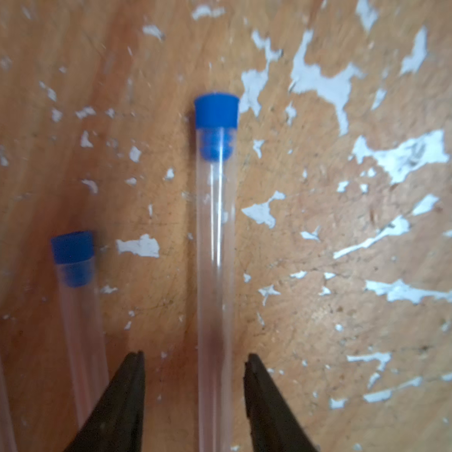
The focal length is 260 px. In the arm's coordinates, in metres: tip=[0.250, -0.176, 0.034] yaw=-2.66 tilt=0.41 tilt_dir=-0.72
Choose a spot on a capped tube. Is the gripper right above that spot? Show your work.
Capped tube: at (216, 258)
Spot straight below the gripper: (203, 340)
Offset right in the picture ≈ 0.006 m
Offset up in the picture ≈ 0.034 m
Picture right, in the arm's axes = (cos(yaw), sin(yaw)) = (cos(-2.66), sin(-2.66)) = (-0.886, -0.463)
Picture up, in the arm's axes = (-sin(yaw), cos(yaw)) = (0.463, -0.886)
Move = offset right * picture right + offset up * picture up = 0.006 * (-0.886, -0.463) + 0.034 * (0.463, -0.886) = (0.010, -0.033) m
New position = tip + move = (0.250, -0.176) + (0.010, -0.033) = (0.260, -0.209) m
Length of the move = sqrt(0.010^2 + (-0.033)^2) = 0.034 m
Lined up (within 0.02 m)? 0.034 >= 0.02, so no
